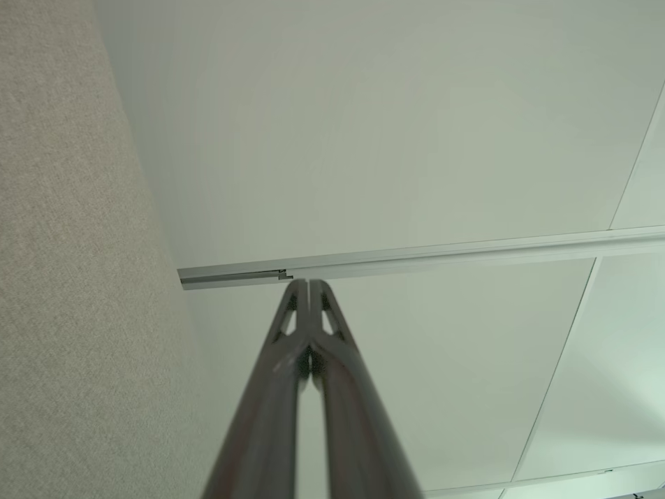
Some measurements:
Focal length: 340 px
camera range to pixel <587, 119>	688 mm
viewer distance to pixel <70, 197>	221 mm
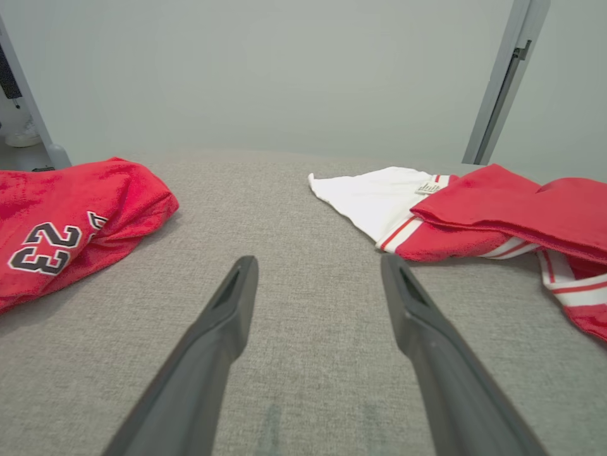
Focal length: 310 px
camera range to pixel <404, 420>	144 mm
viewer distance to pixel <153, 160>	407 mm
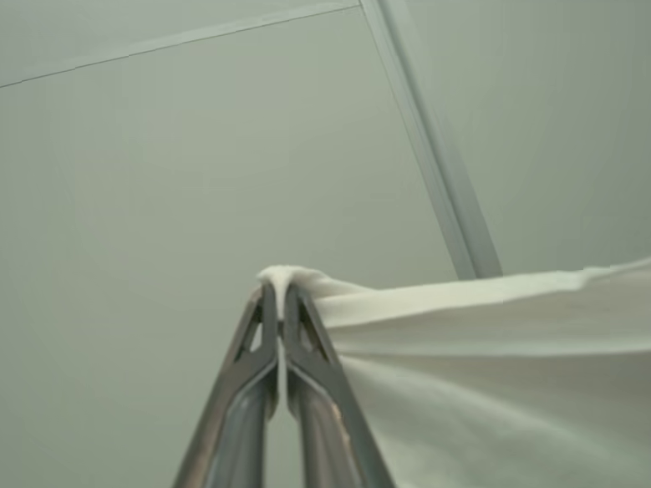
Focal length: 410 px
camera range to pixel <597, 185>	672 mm
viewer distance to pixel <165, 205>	564 mm
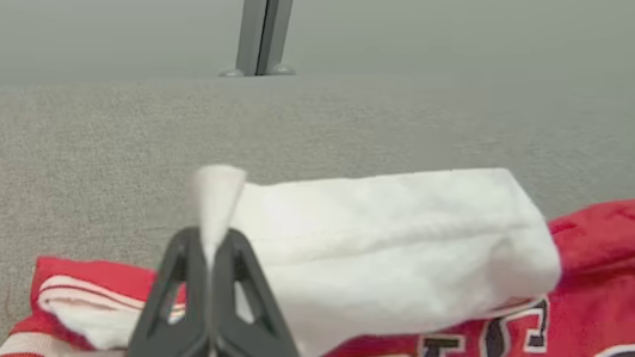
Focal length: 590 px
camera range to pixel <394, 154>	358 mm
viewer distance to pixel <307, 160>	331 mm
